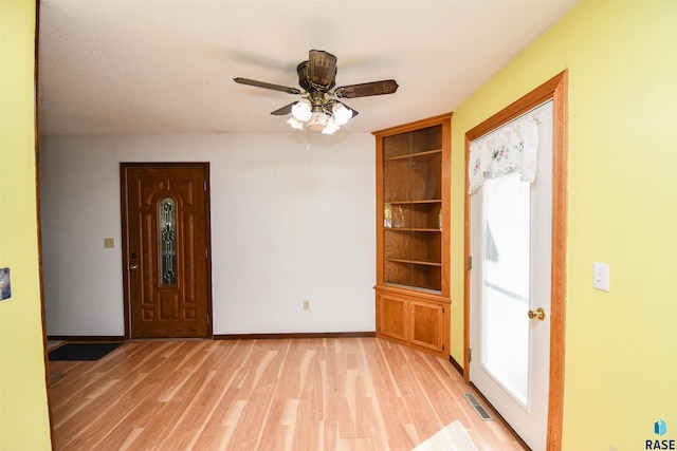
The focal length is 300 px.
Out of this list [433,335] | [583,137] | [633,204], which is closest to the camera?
[633,204]

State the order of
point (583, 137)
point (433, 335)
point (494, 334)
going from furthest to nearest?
point (433, 335) > point (494, 334) > point (583, 137)

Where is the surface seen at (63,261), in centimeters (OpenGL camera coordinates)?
(-331, -43, -357)

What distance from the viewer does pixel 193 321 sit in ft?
11.8

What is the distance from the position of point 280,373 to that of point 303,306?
3.00 ft

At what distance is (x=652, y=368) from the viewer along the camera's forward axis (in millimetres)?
1081

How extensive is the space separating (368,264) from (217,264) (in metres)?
1.82

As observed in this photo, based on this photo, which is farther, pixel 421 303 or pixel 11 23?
pixel 421 303

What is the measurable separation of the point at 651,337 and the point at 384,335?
2.60 meters

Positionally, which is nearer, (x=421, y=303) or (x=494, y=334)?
(x=494, y=334)

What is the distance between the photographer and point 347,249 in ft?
11.7

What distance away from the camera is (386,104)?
262 centimetres

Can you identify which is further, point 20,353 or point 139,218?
point 139,218

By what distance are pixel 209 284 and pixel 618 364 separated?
3.57 m

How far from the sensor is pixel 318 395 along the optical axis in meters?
2.38

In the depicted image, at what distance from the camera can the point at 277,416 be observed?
214cm

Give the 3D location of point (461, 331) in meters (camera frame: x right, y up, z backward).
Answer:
(1.13, -0.97, -2.71)

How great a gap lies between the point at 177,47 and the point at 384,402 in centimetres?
279

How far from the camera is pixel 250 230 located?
3.56m

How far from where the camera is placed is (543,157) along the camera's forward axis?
1633mm

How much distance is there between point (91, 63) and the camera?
189 cm

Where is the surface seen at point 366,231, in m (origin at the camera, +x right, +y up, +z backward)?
(0.34, -0.08, -3.54)

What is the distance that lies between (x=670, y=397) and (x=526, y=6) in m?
1.71
